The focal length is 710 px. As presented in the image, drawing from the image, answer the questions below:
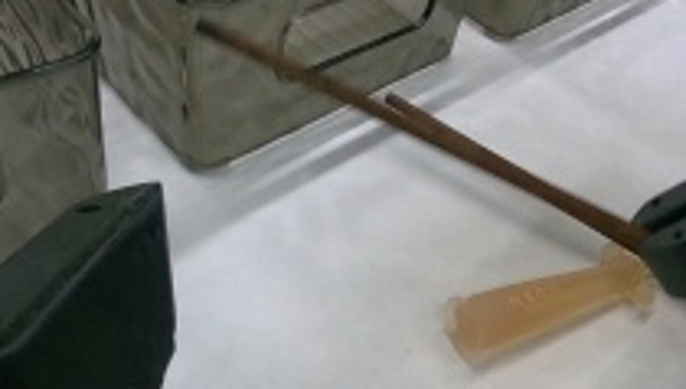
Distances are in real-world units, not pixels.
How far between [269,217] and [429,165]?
0.073 metres

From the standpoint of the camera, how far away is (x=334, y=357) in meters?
0.229

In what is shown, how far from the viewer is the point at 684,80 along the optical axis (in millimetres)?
365

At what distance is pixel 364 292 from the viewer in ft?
0.811

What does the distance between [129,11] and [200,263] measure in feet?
0.299

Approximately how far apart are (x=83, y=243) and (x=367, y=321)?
6.59 inches

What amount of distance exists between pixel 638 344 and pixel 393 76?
0.504 ft

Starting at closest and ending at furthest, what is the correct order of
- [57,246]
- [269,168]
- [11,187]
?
[57,246], [11,187], [269,168]

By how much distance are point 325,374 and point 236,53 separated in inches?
4.28

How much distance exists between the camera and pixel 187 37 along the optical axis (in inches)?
8.99

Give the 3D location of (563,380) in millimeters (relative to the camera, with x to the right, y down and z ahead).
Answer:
(74, 62, 232)

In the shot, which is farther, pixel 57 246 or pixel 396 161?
pixel 396 161

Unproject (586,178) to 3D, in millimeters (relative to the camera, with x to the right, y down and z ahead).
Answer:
(107, -7, 302)

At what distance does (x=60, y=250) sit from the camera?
0.079m

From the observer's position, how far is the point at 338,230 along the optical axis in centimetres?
26.4

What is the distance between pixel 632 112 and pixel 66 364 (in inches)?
12.59

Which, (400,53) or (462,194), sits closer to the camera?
(462,194)

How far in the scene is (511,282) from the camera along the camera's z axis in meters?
0.258

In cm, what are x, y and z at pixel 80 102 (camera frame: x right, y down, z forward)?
(-7.3, -2.6, 20.5)

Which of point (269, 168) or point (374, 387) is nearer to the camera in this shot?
point (374, 387)

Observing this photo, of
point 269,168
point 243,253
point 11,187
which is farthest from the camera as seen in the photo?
point 269,168

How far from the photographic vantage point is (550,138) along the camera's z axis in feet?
1.038

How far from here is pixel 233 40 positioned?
9.27 inches
